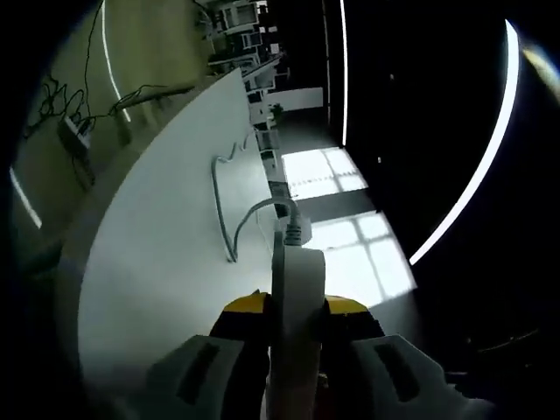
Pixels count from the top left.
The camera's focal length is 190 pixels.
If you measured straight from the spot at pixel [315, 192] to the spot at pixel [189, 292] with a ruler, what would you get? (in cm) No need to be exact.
Looks like 377 cm.
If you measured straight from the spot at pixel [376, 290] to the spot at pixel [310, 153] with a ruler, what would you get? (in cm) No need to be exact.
Looks like 367 cm.
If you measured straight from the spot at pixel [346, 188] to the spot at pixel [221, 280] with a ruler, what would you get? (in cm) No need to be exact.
Looks like 390 cm.
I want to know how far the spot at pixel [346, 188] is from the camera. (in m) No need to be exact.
Estimated at 3.85 m.
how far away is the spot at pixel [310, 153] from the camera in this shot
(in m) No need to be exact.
4.73 m, roughly.
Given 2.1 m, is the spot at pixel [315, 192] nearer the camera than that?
Nope.
